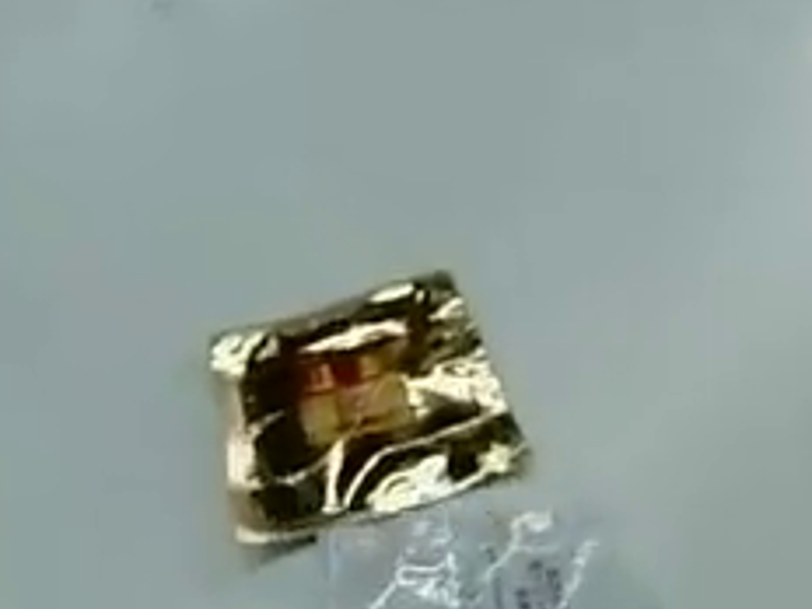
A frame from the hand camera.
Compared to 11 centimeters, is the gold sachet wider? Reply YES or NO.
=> NO
